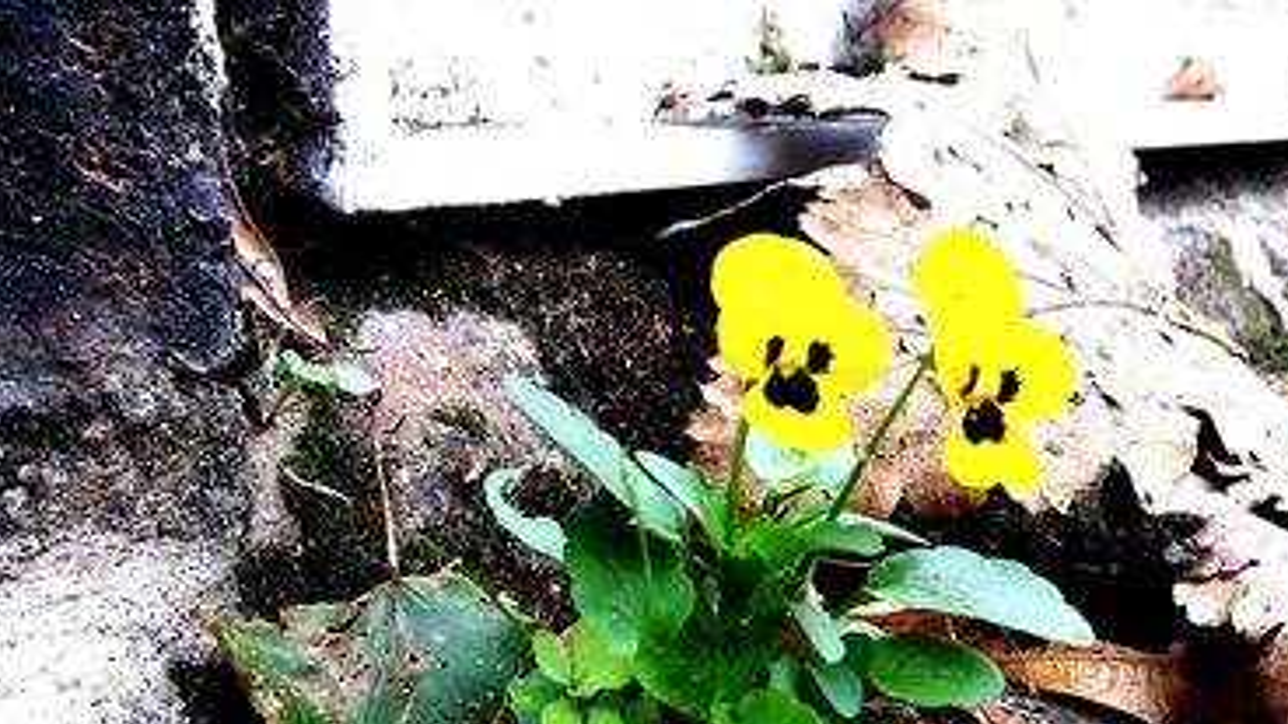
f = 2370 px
How far away does the yellow flower at column 988, row 358 sit from the point where this was shot in millimeters? -> 361 mm
Can you tell how far the plant rosette is from the camera in millimeters? -> 382 mm
I want to know how far the brown dried leaf at column 271, row 281 is from the camera. Use millimeters. -> 452 mm
How far is the surface at column 145, row 480 from where the picture was taken in millimeters? -> 416 mm
Let me know the depth of the broad green leaf at column 386, row 715. Use millimeters. -> 390 mm
Can you tell how far the leaf stem at column 880, row 435 is from the camera in millimeters? -> 367 mm
Estimate, in the real 3D scene, the distance from the brown dried leaf at column 271, row 281 to the leaf stem at column 880, row 435. Use millimeters. -> 141 mm
